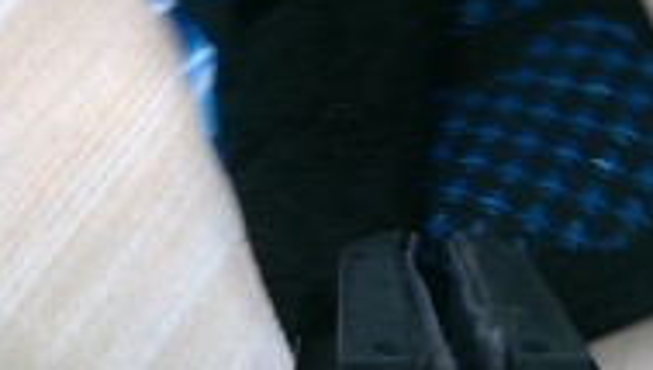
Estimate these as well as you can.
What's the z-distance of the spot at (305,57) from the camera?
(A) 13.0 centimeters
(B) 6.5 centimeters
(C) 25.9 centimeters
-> (A)
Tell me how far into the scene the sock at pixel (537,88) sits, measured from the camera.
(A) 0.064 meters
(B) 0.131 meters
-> (B)
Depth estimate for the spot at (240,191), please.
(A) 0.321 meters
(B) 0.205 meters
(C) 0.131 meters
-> (C)
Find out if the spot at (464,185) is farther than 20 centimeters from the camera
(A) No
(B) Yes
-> (A)
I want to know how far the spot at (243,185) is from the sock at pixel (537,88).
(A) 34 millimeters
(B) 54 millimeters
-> (B)
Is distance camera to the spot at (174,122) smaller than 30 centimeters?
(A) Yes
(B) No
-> (A)
